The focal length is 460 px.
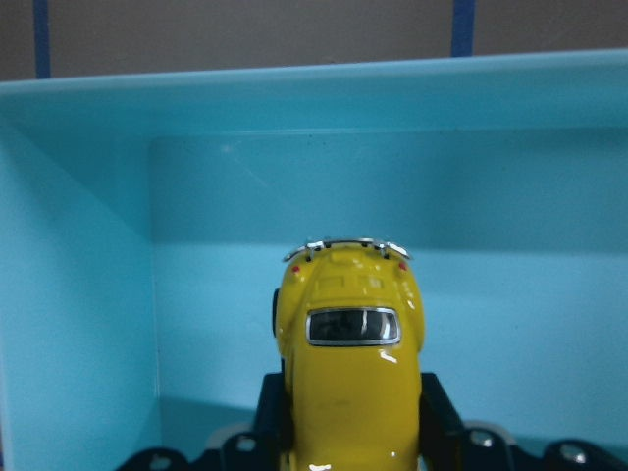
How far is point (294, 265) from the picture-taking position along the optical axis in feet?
0.49

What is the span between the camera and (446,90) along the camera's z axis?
0.15m

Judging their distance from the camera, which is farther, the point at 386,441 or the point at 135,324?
the point at 135,324

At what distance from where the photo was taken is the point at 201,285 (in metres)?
0.26

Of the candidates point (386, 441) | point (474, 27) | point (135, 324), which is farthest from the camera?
point (135, 324)

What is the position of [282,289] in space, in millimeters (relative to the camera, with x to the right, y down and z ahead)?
(-11, 17, 146)

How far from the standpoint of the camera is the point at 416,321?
0.14 metres

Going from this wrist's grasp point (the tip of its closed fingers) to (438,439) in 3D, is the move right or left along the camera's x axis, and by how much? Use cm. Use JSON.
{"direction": "right", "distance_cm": 2.2}

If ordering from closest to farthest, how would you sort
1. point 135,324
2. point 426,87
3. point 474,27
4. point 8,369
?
point 426,87 < point 8,369 < point 474,27 < point 135,324

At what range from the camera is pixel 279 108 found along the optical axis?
182 mm

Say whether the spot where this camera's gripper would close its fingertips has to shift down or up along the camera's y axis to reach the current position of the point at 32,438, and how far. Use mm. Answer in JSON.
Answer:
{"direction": "down", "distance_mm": 28}

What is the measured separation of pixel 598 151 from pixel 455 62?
0.371 feet

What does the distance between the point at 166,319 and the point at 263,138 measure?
0.12 metres

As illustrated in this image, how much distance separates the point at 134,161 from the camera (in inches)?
9.59

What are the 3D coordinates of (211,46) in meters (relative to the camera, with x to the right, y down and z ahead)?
(-0.056, -0.101, 0.245)

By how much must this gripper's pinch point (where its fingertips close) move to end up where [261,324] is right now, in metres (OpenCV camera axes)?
(-0.042, -0.008, 0.096)

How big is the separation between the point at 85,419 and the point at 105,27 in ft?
0.69

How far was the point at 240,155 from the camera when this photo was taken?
241mm

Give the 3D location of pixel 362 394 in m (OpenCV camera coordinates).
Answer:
(0.013, 0.044, 0.126)

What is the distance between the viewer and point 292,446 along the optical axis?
0.13 m

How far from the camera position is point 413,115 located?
18.8 centimetres

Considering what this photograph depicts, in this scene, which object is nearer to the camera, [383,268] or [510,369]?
[383,268]

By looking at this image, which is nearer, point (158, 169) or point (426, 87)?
point (426, 87)

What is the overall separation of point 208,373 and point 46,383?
9.0 cm

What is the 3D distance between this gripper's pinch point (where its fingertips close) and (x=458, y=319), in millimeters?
96

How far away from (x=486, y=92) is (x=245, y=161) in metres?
0.13

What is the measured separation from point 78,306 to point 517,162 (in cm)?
21.5
